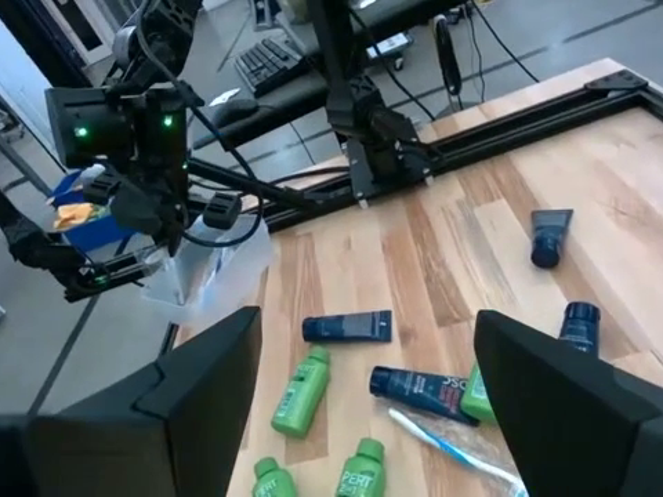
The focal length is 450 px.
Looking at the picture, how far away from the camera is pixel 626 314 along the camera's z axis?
42.1 centimetres

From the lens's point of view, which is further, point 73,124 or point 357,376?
point 357,376

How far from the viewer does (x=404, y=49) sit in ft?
11.563

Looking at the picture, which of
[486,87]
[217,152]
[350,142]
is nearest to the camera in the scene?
[350,142]

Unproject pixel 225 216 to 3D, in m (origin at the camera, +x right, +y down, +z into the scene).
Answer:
(-0.122, -0.037, 0.518)

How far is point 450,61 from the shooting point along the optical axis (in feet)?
5.150

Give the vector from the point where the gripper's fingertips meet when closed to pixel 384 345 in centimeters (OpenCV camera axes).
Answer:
(4.9, 8.9, 39.1)

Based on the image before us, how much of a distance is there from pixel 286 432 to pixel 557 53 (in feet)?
10.003

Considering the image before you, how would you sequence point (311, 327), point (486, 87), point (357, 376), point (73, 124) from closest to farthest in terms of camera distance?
point (73, 124)
point (357, 376)
point (311, 327)
point (486, 87)

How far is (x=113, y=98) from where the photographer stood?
1.442 feet

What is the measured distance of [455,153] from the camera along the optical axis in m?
0.708

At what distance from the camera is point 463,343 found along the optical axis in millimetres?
466

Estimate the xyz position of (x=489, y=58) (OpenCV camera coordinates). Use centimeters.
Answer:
(106.4, -127.9, 303.0)

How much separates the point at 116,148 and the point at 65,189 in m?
3.645

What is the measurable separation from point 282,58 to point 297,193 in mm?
621

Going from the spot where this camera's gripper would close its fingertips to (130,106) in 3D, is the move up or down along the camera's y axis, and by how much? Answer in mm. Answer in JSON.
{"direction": "up", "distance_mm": 162}

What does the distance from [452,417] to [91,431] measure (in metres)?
0.409

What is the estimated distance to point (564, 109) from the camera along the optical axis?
692mm

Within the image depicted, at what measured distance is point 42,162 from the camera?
4058 millimetres

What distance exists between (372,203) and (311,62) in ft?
1.765

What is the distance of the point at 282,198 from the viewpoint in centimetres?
72.4

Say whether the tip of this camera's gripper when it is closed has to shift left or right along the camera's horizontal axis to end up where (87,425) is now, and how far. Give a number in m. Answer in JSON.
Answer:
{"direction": "left", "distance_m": 0.033}

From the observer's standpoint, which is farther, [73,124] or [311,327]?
[311,327]

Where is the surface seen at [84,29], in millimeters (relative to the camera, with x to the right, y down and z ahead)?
(-2929, -2599, 5273)

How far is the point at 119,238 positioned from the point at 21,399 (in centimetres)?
127.9

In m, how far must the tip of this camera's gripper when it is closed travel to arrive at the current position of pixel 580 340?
0.359

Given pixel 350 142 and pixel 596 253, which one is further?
pixel 350 142
